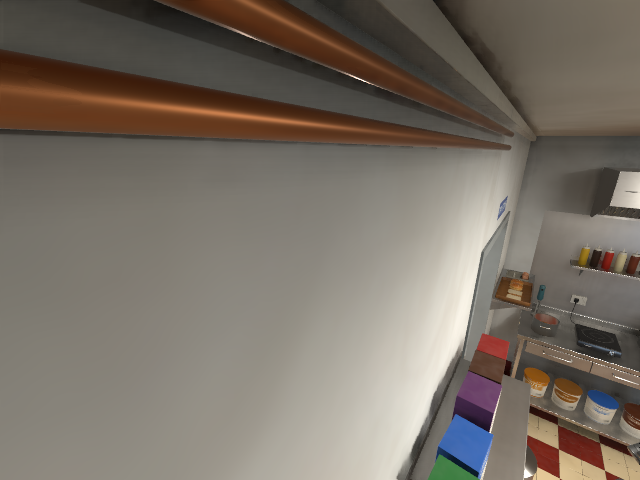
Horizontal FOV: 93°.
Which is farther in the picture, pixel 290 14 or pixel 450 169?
pixel 450 169

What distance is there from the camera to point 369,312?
1.409 feet

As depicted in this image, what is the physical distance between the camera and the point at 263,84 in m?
0.201

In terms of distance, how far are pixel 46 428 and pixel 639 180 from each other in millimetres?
3086

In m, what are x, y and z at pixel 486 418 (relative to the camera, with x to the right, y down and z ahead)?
(0.519, 0.556, 0.940)

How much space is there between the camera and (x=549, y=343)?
2.720 metres

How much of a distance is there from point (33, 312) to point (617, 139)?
12.642 ft

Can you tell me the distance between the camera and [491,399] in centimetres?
97.4

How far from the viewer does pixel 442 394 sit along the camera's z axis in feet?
4.049

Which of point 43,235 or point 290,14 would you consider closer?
point 43,235

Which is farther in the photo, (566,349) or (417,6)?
(566,349)

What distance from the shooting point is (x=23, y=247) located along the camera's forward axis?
4.74 inches

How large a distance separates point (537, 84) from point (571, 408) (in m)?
3.460

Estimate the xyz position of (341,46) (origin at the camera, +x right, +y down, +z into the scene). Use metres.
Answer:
(0.014, -0.125, 0.196)

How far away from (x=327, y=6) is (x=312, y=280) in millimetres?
229

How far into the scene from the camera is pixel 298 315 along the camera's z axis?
287 millimetres

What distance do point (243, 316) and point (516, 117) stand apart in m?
1.321

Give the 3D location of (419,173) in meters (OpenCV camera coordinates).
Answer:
(0.161, -0.108, 0.489)

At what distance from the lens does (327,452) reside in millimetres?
404

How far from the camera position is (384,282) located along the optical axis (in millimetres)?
455

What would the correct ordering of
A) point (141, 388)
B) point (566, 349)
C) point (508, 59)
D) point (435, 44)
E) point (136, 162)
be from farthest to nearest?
point (566, 349) > point (508, 59) > point (435, 44) > point (141, 388) > point (136, 162)

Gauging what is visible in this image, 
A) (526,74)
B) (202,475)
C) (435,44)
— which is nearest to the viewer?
(202,475)

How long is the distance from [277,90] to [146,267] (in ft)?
0.474
